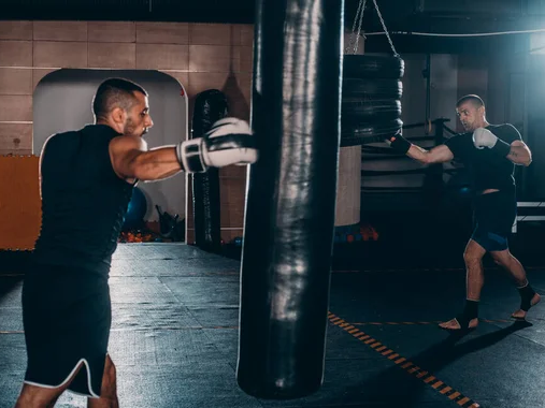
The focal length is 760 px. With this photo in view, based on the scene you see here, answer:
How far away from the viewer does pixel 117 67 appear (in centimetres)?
1457

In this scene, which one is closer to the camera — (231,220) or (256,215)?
(256,215)

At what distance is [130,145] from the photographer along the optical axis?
3.37m

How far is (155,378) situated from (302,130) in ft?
8.96

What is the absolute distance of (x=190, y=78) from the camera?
1481cm

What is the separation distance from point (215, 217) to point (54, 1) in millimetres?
4948

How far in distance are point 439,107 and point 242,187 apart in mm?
8310

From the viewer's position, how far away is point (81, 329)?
3.40 m

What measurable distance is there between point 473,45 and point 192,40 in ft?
19.7

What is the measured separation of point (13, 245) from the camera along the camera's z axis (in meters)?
13.1

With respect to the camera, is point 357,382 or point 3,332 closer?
point 357,382

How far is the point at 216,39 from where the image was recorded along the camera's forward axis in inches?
584

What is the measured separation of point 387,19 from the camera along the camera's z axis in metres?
16.0

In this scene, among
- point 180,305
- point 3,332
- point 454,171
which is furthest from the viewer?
point 454,171

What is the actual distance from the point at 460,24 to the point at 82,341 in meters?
14.2

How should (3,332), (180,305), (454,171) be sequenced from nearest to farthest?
1. (3,332)
2. (180,305)
3. (454,171)

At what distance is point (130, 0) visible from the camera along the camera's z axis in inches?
561

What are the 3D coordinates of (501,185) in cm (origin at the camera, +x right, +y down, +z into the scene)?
(219, -18, 731)

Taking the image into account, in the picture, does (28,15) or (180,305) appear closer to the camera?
(180,305)

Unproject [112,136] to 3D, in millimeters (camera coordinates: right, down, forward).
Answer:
(-728, -305, 3454)

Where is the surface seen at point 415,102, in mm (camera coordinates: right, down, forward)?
(3909, -2778, 20904)

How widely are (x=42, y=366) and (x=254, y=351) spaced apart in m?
1.01

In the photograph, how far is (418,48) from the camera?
16329mm
